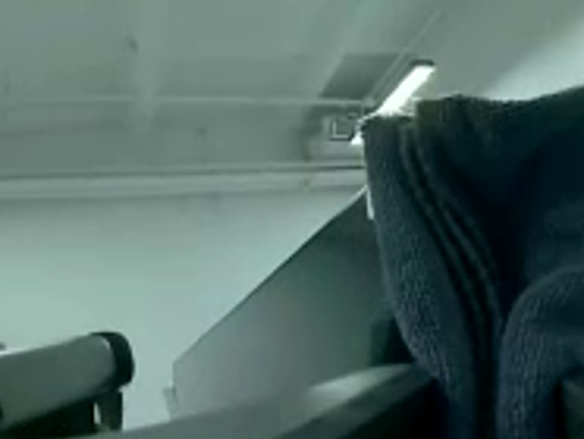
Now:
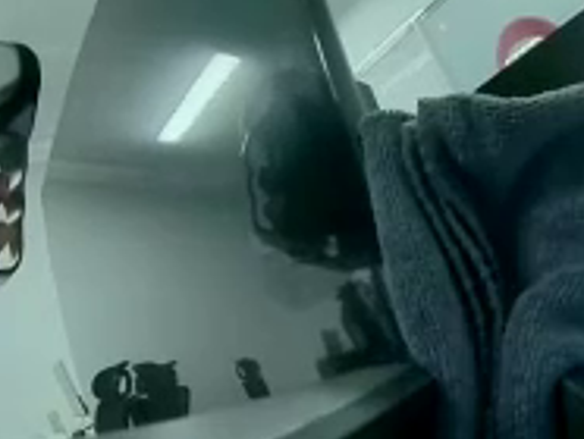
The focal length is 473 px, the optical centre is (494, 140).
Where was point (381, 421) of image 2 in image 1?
on the gripper
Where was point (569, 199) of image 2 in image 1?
moved
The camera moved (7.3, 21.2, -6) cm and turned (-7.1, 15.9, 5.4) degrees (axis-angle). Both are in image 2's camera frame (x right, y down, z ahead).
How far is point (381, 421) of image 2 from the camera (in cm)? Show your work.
In image 1: it moves with the camera, so can't triangulate
Estimated depth ≈ 8.1 cm
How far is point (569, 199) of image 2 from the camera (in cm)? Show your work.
In image 1: it moved, so can't triangulate
Estimated depth ≈ 10.5 cm
